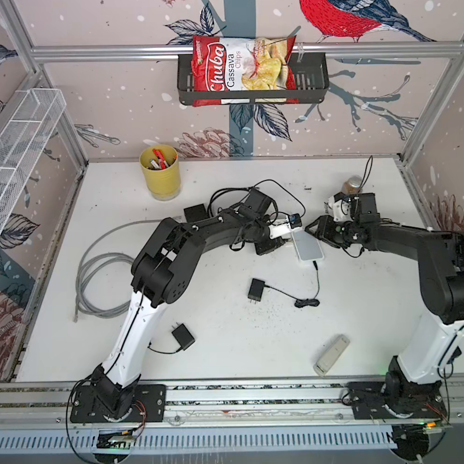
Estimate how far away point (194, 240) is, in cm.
59.4
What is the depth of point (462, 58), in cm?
94.4
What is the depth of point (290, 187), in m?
1.149
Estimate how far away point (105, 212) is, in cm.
109.6
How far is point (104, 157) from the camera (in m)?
1.268
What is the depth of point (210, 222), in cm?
70.5
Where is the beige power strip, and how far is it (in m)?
(337, 347), 0.790 m
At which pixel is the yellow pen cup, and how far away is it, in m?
(159, 163), 1.059 m
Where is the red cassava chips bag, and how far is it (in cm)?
(218, 63), 88.8 cm
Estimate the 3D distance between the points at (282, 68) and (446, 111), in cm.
56.8
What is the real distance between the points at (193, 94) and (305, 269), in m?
0.578
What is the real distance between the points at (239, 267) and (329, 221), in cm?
27.8
